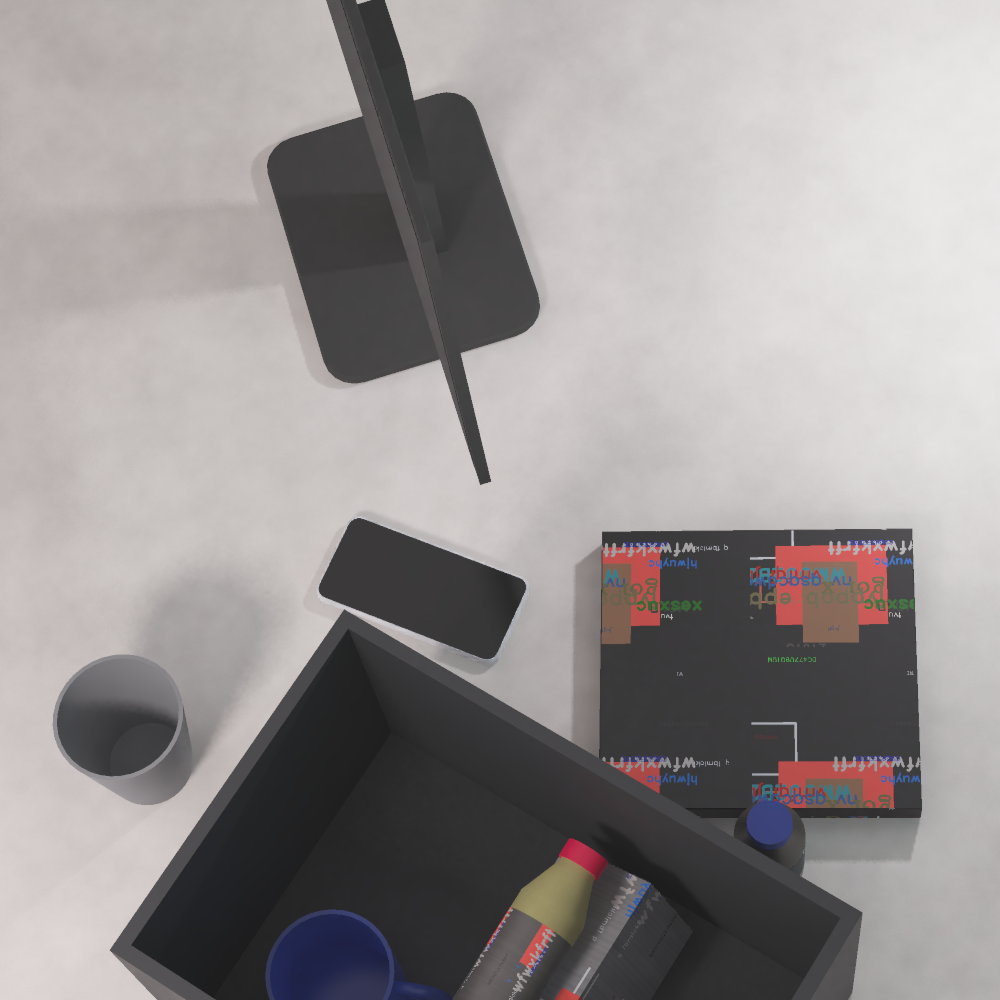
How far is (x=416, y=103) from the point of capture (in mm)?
2127

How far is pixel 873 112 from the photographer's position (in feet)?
6.884

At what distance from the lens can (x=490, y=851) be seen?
6.220 ft

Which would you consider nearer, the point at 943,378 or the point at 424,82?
the point at 943,378

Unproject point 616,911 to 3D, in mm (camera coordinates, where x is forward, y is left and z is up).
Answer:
(1778, -76, -269)

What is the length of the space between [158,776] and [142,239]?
468 mm

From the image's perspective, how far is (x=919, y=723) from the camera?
1.907m

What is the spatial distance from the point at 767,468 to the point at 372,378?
0.304 meters

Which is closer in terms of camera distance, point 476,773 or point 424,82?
point 476,773

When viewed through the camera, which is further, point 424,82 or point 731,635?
point 424,82

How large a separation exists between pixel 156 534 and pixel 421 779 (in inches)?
11.02

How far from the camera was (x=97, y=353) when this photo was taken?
81.83 inches

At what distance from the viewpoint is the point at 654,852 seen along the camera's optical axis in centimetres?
177.7

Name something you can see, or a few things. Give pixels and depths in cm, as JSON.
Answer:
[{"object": "phone", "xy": [423, 590], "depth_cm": 197.0}, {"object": "bottle", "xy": [536, 930], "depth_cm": 173.9}]

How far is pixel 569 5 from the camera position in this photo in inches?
85.06

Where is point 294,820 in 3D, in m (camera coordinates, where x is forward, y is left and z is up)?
(1.837, 0.139, -0.217)

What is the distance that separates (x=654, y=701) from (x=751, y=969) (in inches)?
7.78

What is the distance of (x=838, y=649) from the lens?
1.909 metres
